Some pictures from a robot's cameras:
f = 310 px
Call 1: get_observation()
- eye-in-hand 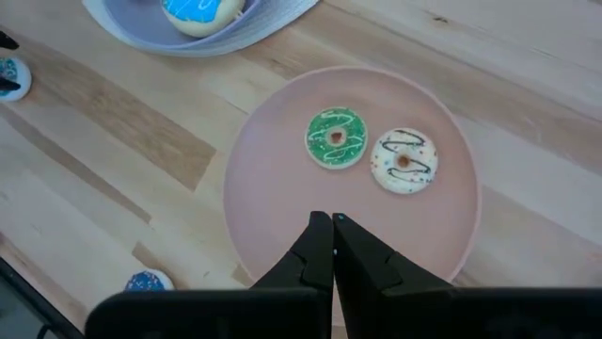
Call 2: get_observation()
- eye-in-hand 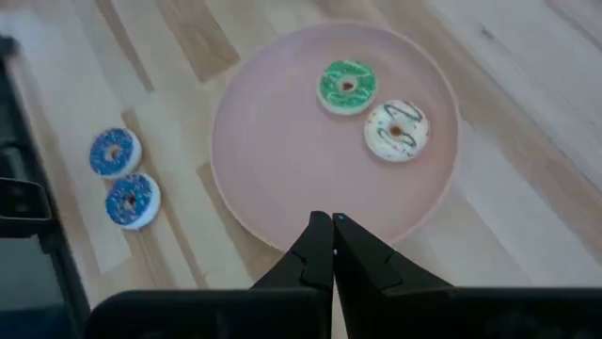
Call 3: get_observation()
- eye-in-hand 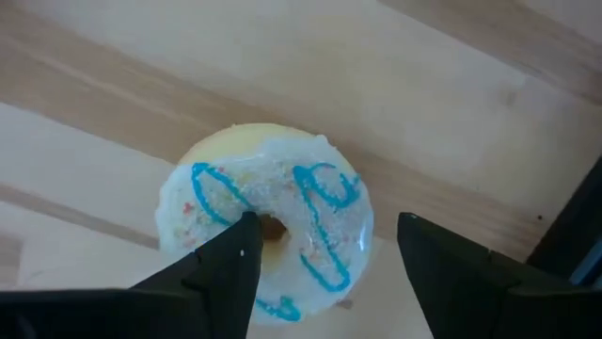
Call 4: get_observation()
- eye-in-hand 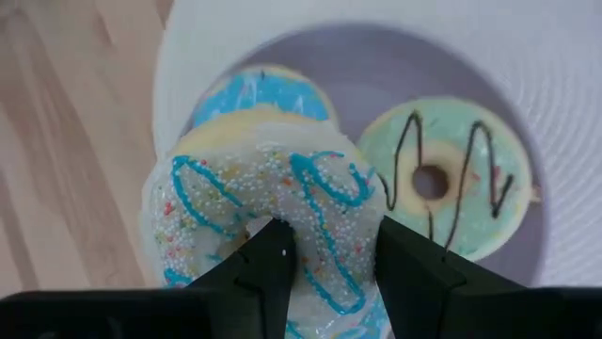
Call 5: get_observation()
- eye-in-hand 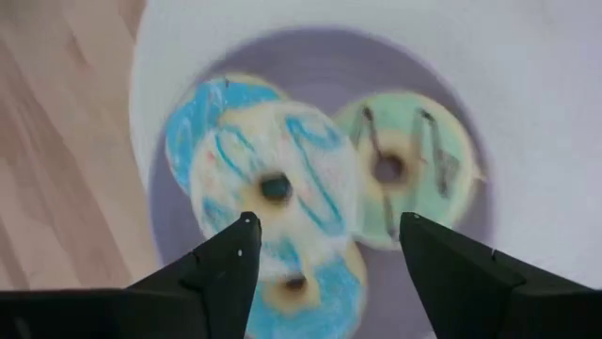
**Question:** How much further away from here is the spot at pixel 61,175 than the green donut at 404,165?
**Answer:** 8.6 cm

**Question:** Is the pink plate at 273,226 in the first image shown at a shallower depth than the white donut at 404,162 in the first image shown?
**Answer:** No

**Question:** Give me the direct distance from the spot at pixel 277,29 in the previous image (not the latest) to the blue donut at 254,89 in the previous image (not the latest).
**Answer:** 6.4 cm

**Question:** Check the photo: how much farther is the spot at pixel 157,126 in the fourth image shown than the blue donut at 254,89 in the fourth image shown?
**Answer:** 5.7 cm

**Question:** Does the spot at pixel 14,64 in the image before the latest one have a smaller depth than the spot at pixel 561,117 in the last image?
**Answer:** No

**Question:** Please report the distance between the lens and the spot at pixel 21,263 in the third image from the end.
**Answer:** 14.3 cm

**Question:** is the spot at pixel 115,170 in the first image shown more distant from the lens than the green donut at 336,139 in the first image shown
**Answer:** Yes

